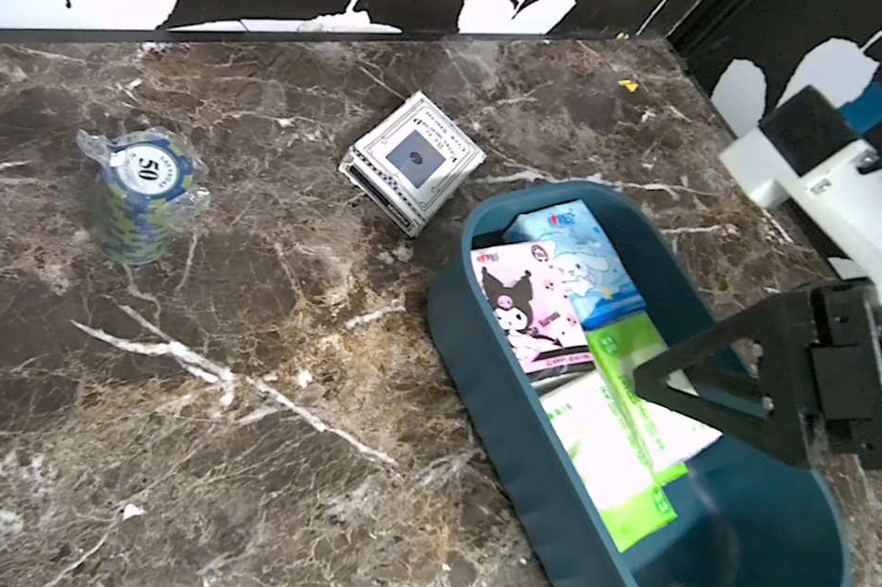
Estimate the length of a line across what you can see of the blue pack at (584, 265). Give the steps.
True span ~ 7.7 cm
Opposite edges: (535, 211), (629, 315)
Span in pixels = sqrt((629 - 535)**2 + (315 - 211)**2) = 140 px
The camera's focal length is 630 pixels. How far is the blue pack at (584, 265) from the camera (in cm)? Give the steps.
Depth = focal length * true span / span in pixels = 630 * 7.7 / 140 = 34.6 cm
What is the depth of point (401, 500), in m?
0.316
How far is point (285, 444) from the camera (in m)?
0.307
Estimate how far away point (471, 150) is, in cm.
44.2
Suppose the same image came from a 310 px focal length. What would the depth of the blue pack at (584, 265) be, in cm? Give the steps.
Depth = focal length * true span / span in pixels = 310 * 7.7 / 140 = 17.1 cm
